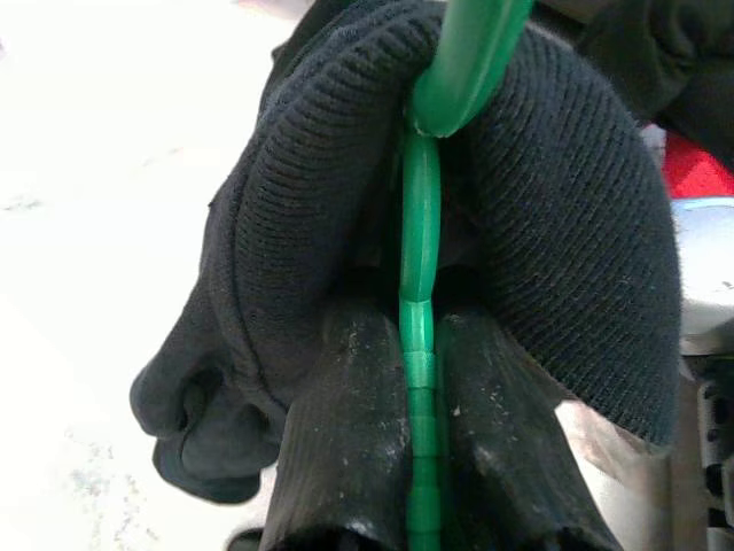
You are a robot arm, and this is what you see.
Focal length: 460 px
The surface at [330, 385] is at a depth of 2.5 inches.
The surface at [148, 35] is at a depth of 36.3 inches.
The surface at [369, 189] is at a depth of 3.0 inches.
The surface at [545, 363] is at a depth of 3.0 inches.
